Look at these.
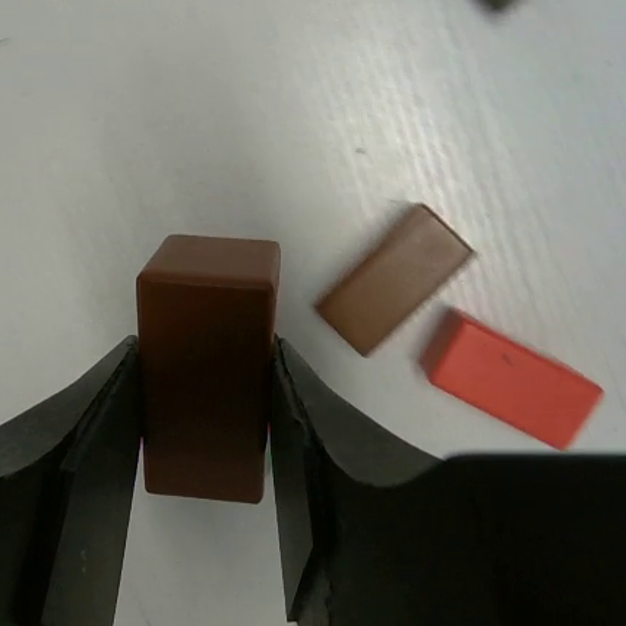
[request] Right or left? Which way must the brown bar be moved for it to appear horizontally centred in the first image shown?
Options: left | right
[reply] left
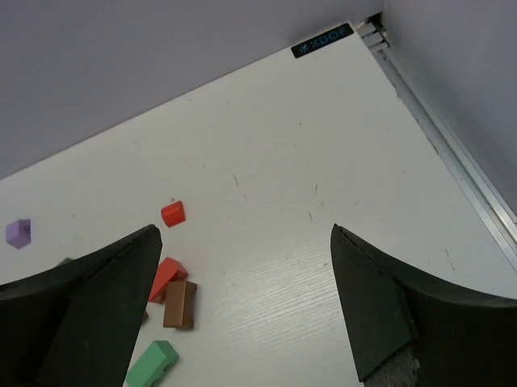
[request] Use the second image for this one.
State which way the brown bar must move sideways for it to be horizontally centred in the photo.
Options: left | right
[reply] right
